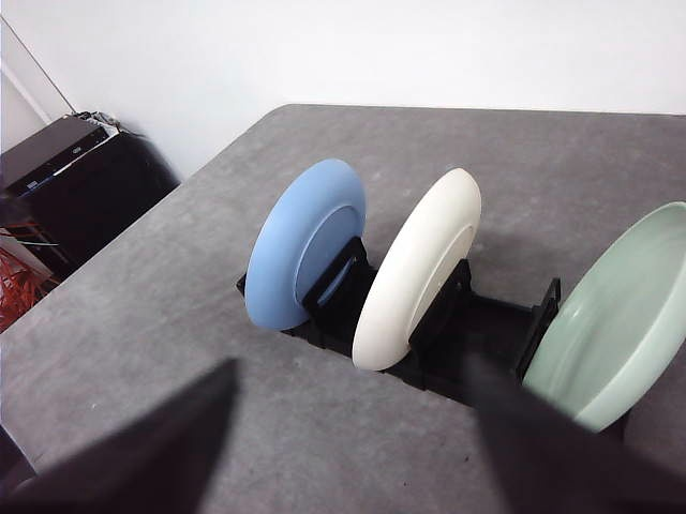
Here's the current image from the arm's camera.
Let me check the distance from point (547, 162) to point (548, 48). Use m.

0.162

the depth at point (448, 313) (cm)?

48.5

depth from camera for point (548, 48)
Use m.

0.667

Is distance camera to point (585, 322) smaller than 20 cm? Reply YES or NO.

NO

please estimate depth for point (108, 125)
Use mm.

1718

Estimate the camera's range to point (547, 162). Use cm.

64.3

